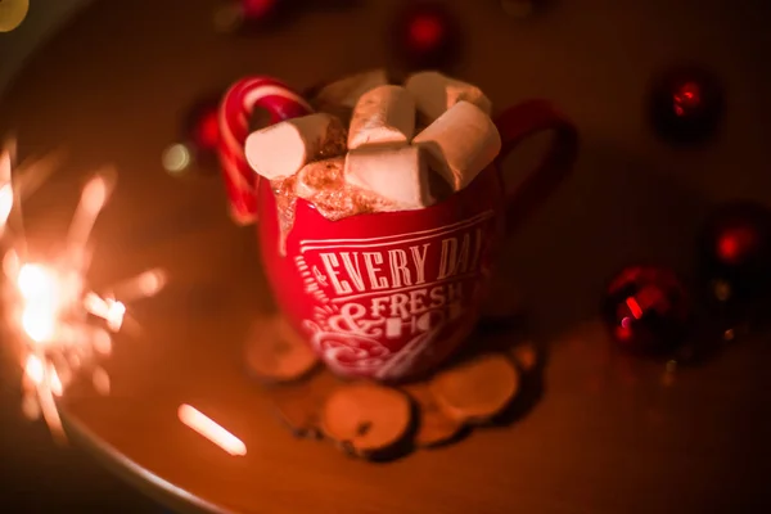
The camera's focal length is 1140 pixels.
Measured side to side, is the red christmas ornament @ (646, 309) larger than 2 cm? Yes or no?
=> Yes.
Measure longest side of the white marshmallow @ (294, 144). Answer in cm.
=> Approx. 3.6 cm.
Confirm or deny: the red and white striped candy cane @ (240, 130) is wider than 1 cm. Yes or no?
=> Yes.
What would the mug rim measure tip to tip (cm)?
=> Approx. 8.7 cm.
Please tell me how long the pile of marshmallows is. Answer in cm.
=> Approx. 8.8 cm.
Check which of the white marshmallow @ (294, 144) and the red christmas ornament @ (646, 309) is farther from the camera.
=> The red christmas ornament.
